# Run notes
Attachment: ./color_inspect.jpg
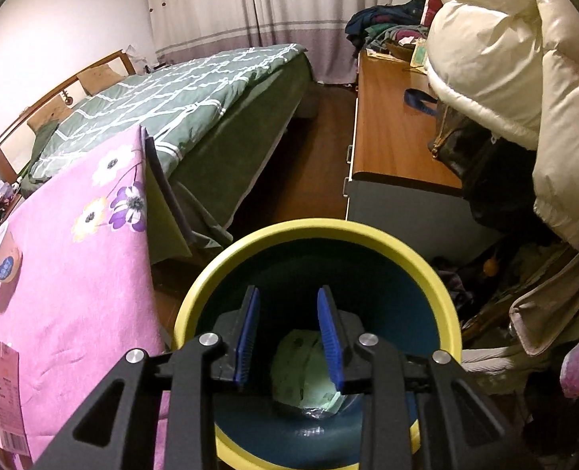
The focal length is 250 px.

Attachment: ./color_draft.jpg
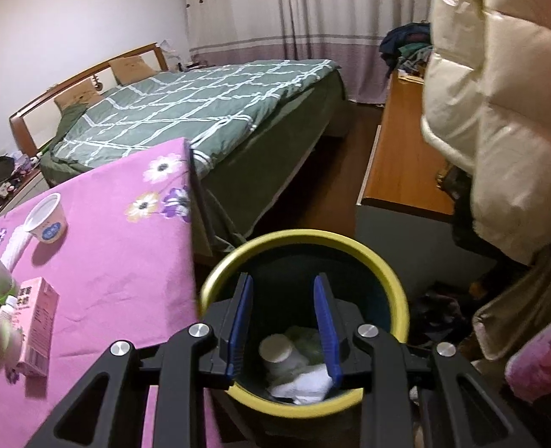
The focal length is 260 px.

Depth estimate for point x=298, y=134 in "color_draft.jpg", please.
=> Approx. 127.5cm
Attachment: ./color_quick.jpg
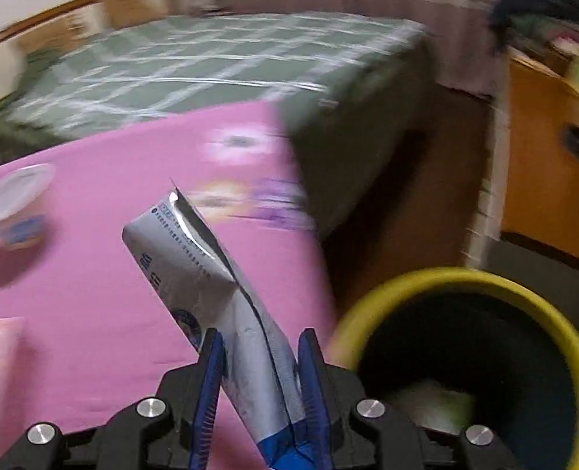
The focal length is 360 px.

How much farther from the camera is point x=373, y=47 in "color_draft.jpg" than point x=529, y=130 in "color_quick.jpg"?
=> 126.3cm
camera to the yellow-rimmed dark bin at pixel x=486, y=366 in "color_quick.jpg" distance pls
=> Approx. 31.3cm
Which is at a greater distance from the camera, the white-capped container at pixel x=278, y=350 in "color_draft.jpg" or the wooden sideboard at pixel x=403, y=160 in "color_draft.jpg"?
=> The wooden sideboard
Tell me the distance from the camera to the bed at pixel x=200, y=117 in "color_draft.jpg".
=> Approx. 108.0cm
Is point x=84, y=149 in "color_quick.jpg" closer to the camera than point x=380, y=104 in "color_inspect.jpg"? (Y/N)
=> Y
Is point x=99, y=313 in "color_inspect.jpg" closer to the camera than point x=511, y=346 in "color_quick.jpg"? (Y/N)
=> Y
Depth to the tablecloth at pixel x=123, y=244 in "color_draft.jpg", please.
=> Approx. 30.2cm
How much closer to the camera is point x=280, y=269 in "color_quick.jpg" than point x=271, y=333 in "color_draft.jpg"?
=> 17.8cm
